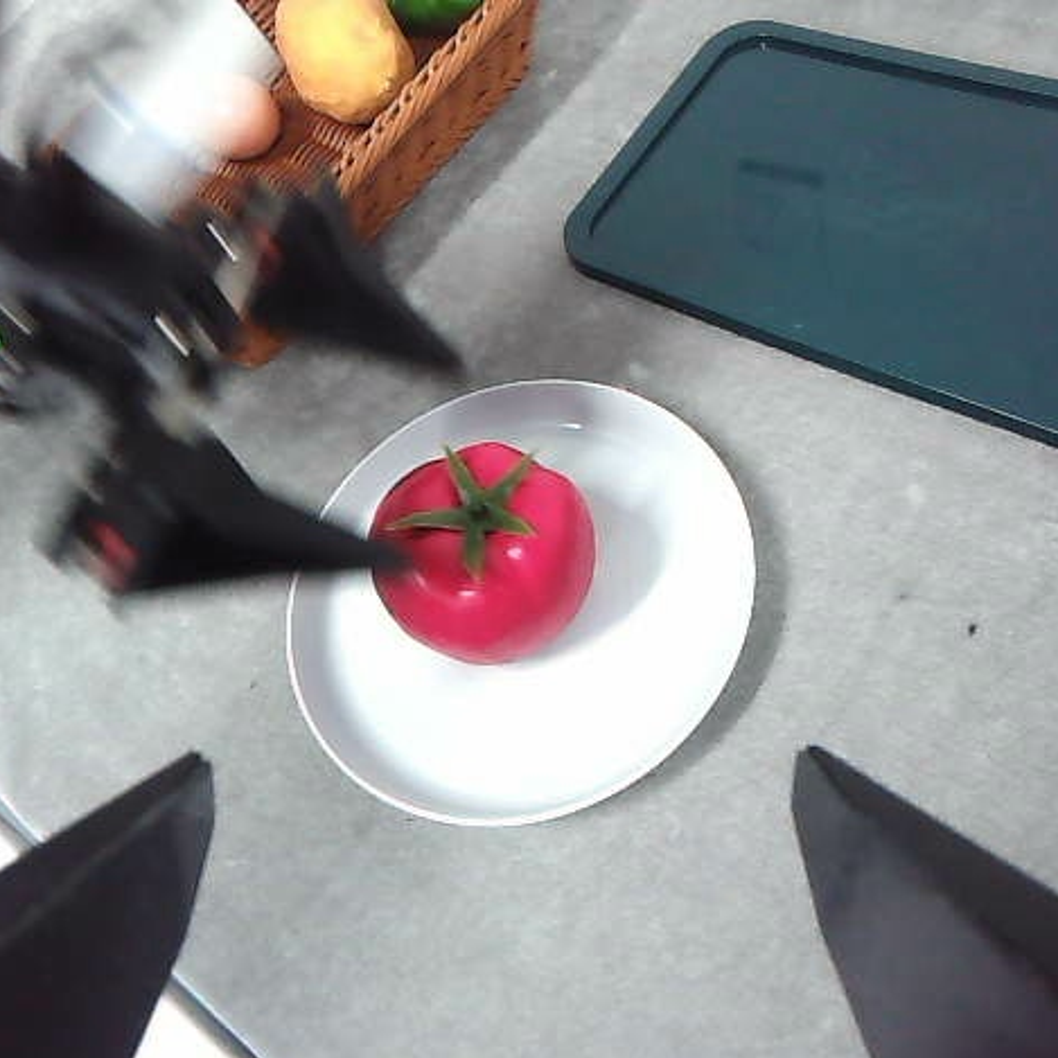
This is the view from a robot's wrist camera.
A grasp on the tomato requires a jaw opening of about 8 centimetres.
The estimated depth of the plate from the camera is 37 centimetres.
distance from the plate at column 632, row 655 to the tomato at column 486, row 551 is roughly 8 centimetres
